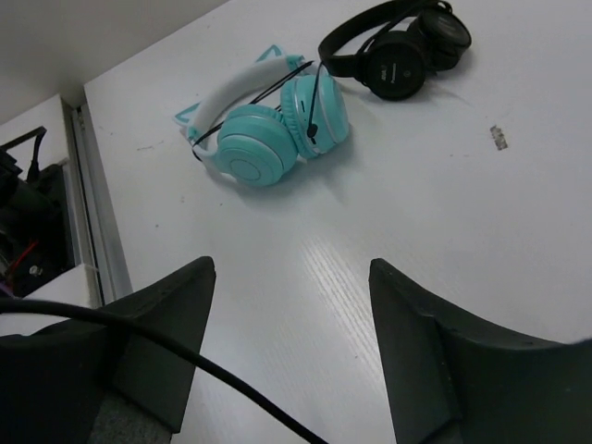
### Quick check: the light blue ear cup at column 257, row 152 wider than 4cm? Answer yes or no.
Yes.

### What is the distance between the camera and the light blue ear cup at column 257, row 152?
33.4cm.

